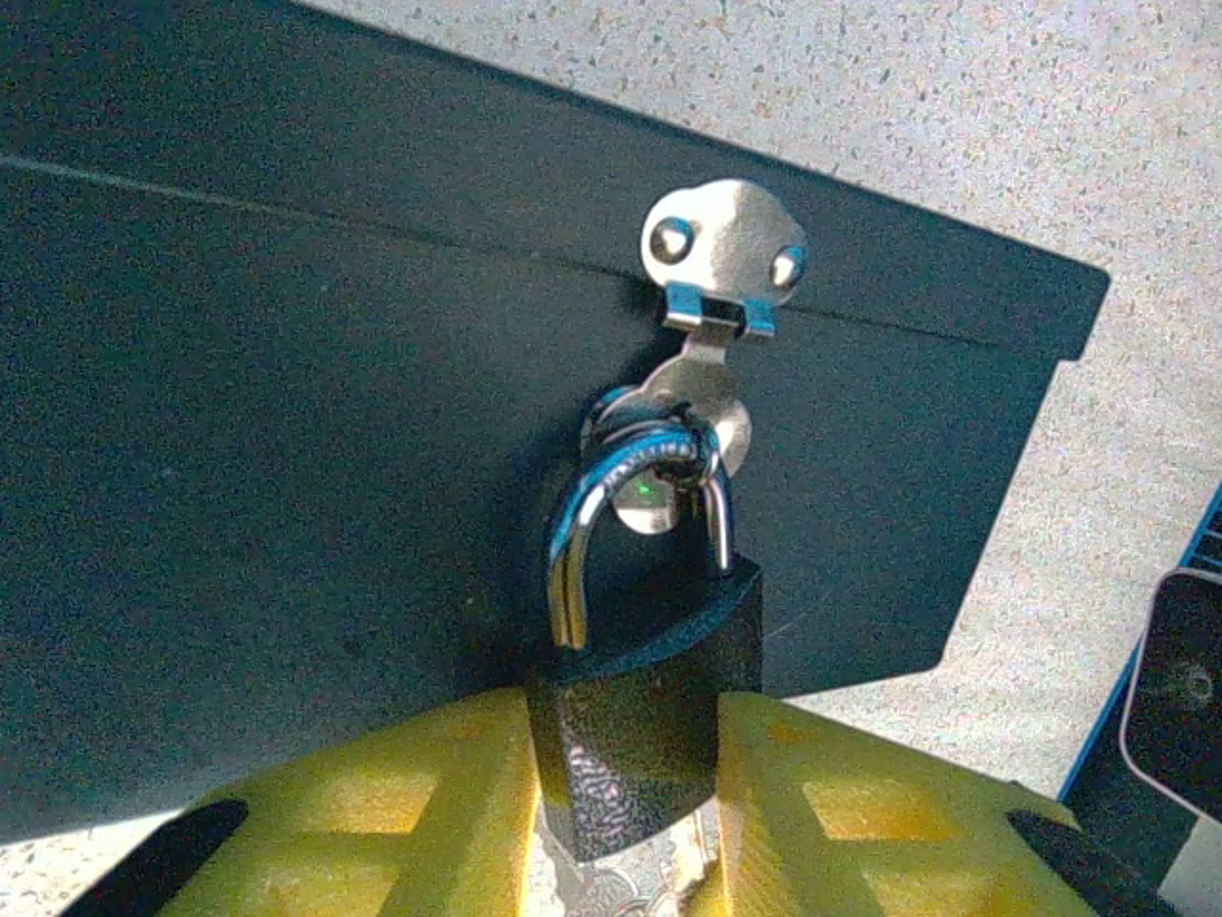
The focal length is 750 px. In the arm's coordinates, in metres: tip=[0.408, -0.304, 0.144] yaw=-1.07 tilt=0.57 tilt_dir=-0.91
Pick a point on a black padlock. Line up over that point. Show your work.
Black padlock: pixel (644, 660)
Going straight down, the gripper lands at: (621, 730)
Offset right in the image ≈ -0.002 m
Offset up in the image ≈ 0.016 m
Image right, in the arm's axes = (cos(yaw), sin(yaw)) = (cos(-1.07), sin(-1.07)) = (0.480, -0.877)
Image up, in the arm's axes = (-sin(yaw), cos(yaw)) = (0.877, 0.480)
Move = offset right × image right + offset up × image up = -0.002 × (0.480, -0.877) + 0.016 × (0.877, 0.480) = (0.013, 0.009) m
Goal = tip + move = (0.408, -0.304) + (0.013, 0.009) = (0.421, -0.295) m
Length of the move = √(0.013² + 0.009²) = 0.016 m
Already lined up (within 0.02 m)? 0.016 < 0.02, so yes
